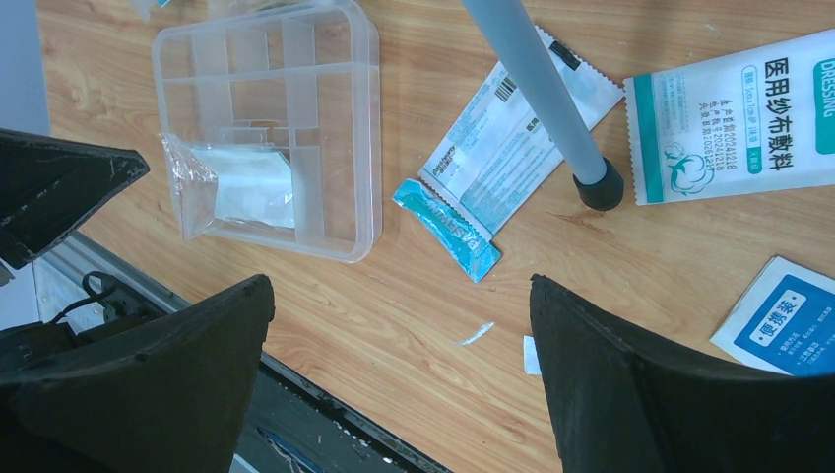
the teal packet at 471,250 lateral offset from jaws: 0.040 meters right
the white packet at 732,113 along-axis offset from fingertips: 0.070 meters
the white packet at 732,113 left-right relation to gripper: right
